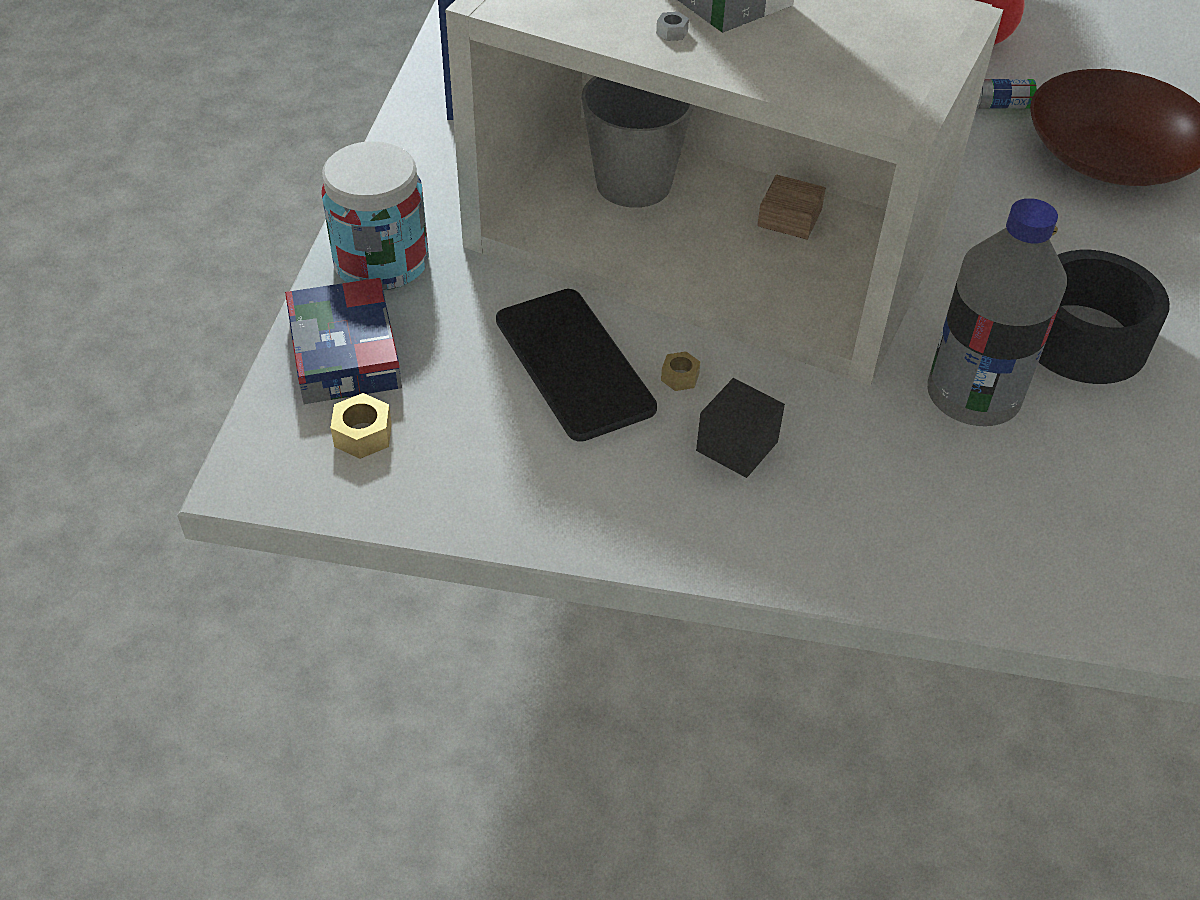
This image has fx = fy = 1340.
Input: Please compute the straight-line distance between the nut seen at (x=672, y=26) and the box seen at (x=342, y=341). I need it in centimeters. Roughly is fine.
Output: Roughly 32cm.
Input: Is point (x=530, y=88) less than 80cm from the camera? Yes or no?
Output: no
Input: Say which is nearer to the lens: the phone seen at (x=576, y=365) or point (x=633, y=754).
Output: The phone seen at (x=576, y=365) is closest.
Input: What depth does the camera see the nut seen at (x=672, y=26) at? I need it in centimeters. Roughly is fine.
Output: Approximately 90cm.
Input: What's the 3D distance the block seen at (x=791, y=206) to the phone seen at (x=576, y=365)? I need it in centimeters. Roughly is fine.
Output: ~23cm
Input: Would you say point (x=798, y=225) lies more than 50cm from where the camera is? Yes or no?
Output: yes
